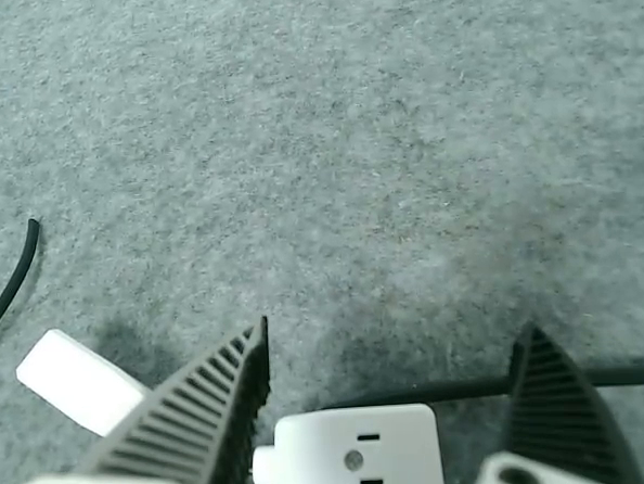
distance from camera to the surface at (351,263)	20.0 centimeters.
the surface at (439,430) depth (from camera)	16.2 centimeters.
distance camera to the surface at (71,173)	27.0 centimeters.
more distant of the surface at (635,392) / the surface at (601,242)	The surface at (601,242).
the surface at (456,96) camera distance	23.0 centimeters.
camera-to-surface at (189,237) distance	22.7 centimeters.
